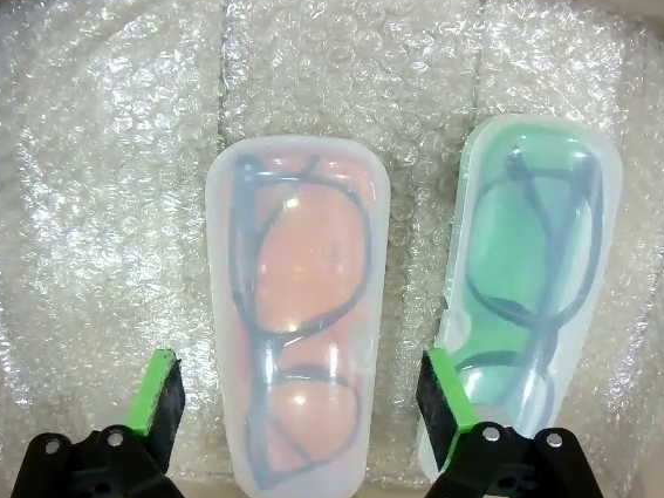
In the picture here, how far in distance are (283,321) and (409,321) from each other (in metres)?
0.051

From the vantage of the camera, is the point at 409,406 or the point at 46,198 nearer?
the point at 46,198

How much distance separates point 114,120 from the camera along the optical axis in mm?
142

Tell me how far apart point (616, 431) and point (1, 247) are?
1.043 feet

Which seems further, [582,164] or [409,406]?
[409,406]

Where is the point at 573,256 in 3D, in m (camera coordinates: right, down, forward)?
(0.087, 0.002, 0.136)

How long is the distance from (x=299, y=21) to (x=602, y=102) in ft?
0.403

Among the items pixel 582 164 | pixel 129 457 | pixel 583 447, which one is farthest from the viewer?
pixel 583 447

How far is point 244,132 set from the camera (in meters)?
0.145

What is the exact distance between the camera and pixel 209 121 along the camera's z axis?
0.143 metres

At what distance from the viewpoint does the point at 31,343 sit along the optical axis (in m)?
0.169

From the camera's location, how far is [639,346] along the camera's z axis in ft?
0.535

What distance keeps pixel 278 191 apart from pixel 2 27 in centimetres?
14.9

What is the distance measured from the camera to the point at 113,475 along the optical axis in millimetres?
77

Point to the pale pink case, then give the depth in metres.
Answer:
[295,316], 0.160 metres

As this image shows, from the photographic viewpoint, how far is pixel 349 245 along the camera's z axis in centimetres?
15.8

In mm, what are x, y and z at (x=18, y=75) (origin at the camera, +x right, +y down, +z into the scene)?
(-134, -75, 133)

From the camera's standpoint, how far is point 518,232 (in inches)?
5.38

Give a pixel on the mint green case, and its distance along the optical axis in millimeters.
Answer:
[535, 257], 138 millimeters
